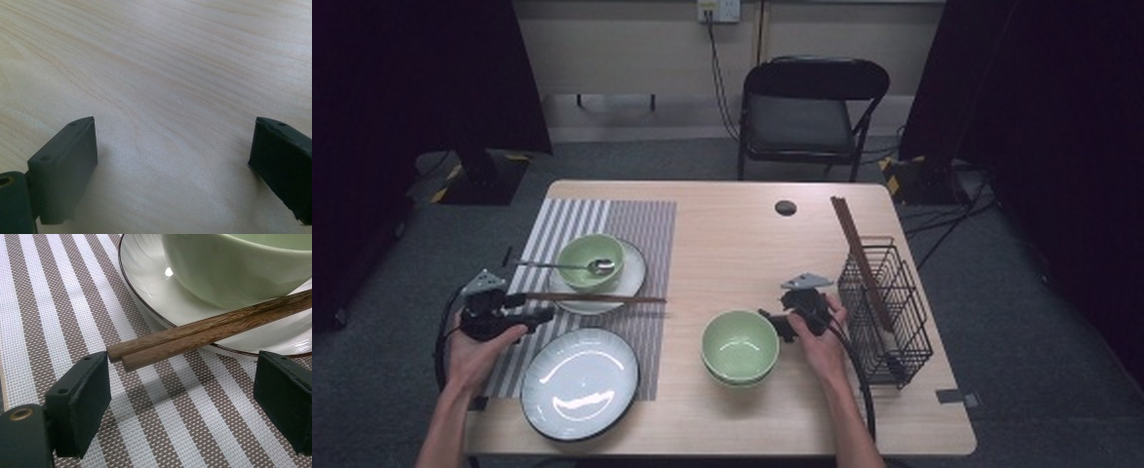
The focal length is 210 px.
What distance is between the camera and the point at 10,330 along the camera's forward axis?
14.3cm

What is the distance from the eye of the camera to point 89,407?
0.248ft

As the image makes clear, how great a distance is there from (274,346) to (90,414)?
0.128 meters

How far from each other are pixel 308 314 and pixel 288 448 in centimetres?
10.8

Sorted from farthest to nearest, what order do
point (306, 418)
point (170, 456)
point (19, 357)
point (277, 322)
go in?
point (277, 322) > point (19, 357) > point (170, 456) > point (306, 418)

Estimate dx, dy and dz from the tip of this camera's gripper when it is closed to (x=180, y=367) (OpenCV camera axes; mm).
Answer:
(4, 3, 28)

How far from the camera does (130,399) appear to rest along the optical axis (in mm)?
126

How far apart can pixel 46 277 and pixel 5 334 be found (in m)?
0.060

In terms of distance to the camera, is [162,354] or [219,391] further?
[219,391]

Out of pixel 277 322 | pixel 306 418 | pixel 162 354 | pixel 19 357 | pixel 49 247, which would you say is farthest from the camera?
pixel 49 247

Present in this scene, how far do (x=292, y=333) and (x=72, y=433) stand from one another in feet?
0.520

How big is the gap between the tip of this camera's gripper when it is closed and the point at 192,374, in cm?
2.9

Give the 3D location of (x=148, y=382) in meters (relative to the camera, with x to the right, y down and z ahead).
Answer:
(-0.004, 0.020, 0.133)

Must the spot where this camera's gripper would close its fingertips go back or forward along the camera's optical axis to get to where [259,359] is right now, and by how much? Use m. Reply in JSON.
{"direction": "back", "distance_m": 0.023}

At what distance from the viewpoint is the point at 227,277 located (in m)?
0.115

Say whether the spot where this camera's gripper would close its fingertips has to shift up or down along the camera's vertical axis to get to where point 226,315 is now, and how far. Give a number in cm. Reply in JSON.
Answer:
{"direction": "up", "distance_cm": 2.7}

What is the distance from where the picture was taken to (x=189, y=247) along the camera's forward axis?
0.114m

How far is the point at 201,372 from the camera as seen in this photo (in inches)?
5.53

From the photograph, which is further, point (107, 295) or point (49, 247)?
point (49, 247)

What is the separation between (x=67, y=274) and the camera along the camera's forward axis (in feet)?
0.587

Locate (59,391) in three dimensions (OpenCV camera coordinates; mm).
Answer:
(-30, 13, 67)

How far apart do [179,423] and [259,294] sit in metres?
0.089

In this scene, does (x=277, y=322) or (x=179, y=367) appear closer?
(x=179, y=367)

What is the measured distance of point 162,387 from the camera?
0.132 metres

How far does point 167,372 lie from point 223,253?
0.076 metres

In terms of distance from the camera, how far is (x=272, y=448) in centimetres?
11.8

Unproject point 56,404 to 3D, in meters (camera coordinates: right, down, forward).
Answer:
(-0.030, 0.016, 0.065)
